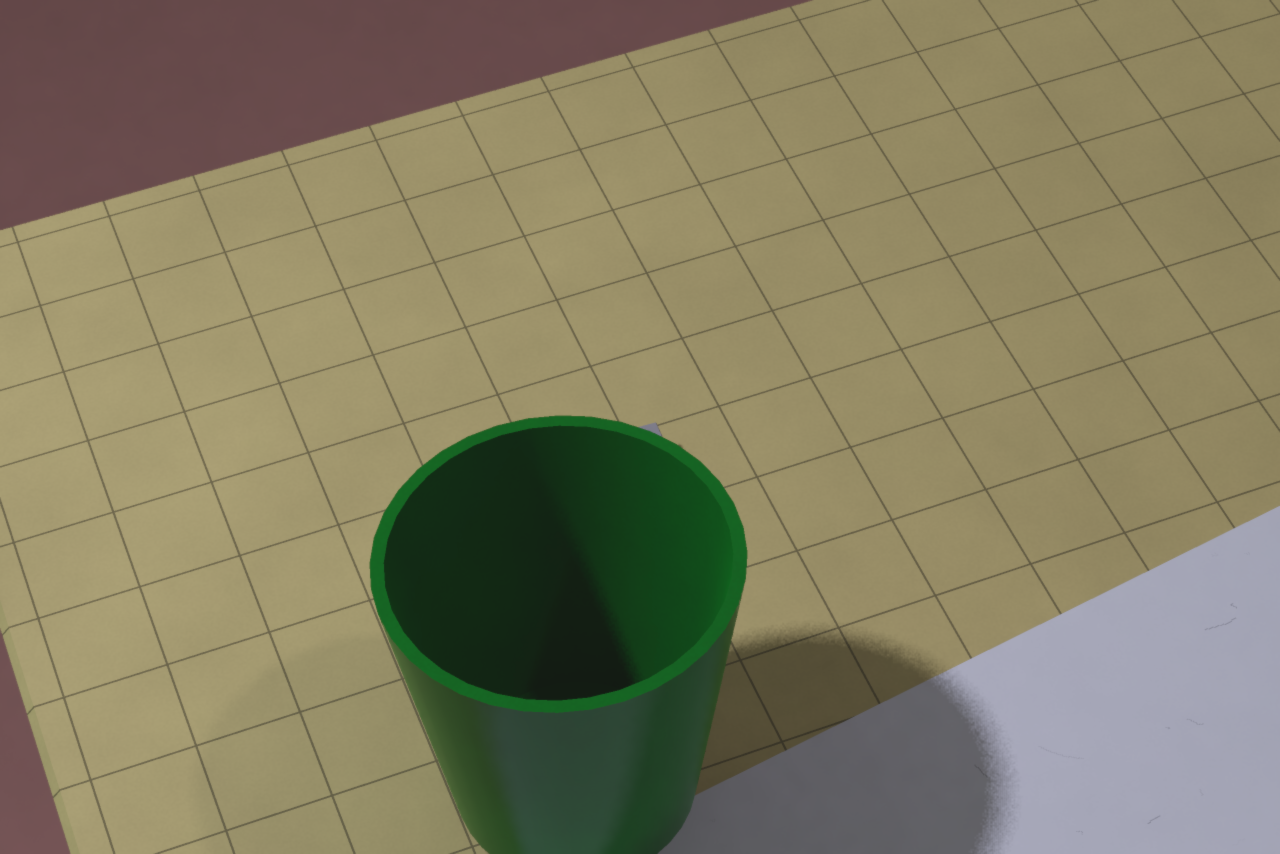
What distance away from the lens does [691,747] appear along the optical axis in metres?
0.659

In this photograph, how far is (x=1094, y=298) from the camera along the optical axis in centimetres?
79.9

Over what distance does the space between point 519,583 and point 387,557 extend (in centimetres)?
5.5

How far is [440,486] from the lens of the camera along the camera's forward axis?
2.172ft

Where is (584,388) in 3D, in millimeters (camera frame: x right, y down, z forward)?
(-14, -10, 784)

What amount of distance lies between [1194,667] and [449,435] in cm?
19.5

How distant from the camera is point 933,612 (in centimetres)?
73.4

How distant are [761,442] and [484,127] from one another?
0.453ft

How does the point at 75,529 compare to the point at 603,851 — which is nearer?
the point at 603,851

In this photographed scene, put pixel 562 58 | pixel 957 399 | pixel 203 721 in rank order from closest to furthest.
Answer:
pixel 203 721
pixel 957 399
pixel 562 58

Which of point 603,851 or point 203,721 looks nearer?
point 603,851

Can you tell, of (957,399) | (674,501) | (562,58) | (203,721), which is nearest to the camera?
(674,501)

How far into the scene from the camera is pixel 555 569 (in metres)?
0.693

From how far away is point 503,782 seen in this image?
2.127 feet

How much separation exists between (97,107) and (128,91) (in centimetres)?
2.3

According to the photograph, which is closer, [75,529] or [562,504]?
[562,504]

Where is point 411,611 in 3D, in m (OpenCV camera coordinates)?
(-0.049, 0.040, 0.662)

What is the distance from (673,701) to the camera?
24.79 inches

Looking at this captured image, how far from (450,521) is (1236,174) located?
272 mm

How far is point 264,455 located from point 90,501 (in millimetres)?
45

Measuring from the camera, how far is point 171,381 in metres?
0.790

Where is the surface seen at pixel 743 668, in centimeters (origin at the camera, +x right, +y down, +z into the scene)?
(2.5, 5.7, 72.4)

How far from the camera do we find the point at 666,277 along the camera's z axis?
0.809m
